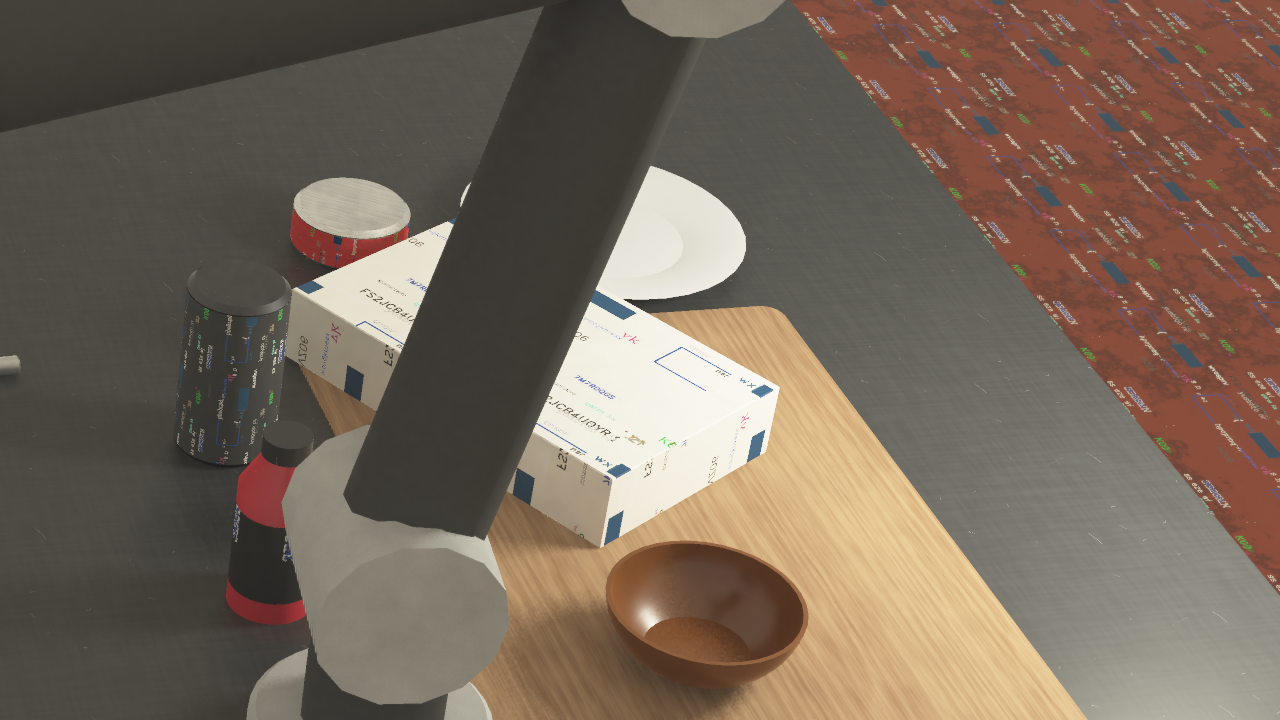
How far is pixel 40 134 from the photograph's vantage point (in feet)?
7.522

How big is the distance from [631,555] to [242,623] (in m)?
0.241

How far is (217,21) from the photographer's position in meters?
1.377

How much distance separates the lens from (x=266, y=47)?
1.395m

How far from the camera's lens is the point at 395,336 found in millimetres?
2023

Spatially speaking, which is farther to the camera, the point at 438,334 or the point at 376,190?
the point at 376,190

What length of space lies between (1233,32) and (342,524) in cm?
327.6

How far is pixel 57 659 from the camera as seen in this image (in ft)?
5.808

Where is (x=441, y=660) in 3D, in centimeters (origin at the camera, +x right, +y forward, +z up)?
(-10.7, 163.5, -16.2)

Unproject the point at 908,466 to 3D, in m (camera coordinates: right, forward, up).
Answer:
(0.185, 2.091, -0.073)

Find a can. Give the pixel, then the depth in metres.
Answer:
(346, 221), 2.184 metres

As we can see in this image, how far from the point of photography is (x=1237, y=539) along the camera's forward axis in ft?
11.322

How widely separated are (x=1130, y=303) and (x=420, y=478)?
2.408 metres

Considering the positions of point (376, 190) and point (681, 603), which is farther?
point (376, 190)

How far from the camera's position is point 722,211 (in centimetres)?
232.7

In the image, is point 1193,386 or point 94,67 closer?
point 94,67

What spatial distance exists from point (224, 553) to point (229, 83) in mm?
630

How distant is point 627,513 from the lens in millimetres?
1955

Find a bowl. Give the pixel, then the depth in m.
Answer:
(705, 613), 1.895 m
